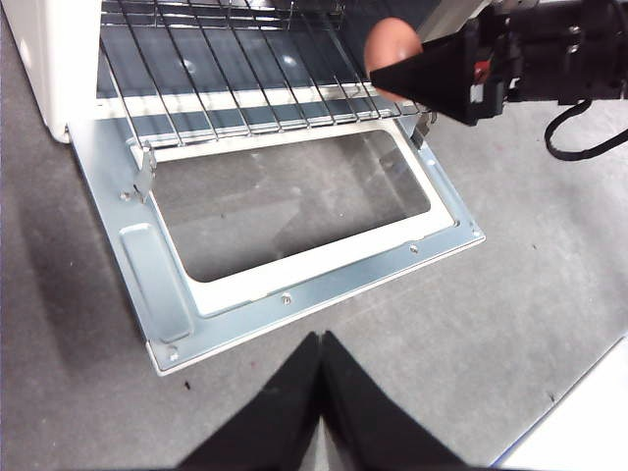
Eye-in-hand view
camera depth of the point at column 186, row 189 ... 13in
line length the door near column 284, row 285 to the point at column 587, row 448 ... 13in
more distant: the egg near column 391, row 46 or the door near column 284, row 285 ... The egg
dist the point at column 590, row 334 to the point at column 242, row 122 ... 16in
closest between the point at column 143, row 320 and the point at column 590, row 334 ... The point at column 143, row 320
